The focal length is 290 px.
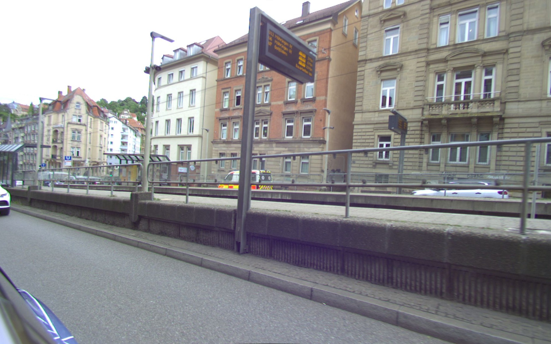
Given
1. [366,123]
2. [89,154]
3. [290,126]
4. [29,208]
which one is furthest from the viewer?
[89,154]

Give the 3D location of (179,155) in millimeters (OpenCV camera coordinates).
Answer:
(-12183, -2057, 38184)

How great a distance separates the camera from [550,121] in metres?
16.0

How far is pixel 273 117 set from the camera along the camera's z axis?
92.5 ft

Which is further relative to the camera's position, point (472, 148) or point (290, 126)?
point (290, 126)

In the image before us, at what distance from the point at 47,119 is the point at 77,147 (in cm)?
1416

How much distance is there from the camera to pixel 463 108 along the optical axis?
721 inches

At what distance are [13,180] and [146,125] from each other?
1367cm

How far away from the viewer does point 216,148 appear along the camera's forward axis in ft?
109

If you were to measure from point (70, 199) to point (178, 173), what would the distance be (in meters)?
28.9

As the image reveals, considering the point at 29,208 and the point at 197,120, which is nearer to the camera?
the point at 29,208

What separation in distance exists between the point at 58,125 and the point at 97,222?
76.1 meters

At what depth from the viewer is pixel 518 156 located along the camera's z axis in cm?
1685

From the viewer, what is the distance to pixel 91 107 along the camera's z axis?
6873 centimetres

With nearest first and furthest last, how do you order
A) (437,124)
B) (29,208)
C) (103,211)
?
1. (103,211)
2. (29,208)
3. (437,124)

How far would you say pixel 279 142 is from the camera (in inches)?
1086

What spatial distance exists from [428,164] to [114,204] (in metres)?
19.5

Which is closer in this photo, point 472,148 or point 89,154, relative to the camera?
point 472,148

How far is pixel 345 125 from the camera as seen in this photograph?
93.3ft

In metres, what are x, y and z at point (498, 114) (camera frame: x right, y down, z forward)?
(13.41, -3.24, 16.87)

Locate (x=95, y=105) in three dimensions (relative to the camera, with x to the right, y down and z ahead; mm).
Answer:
(-44363, -16002, 72430)

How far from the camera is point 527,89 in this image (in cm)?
1676

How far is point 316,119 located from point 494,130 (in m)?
12.6
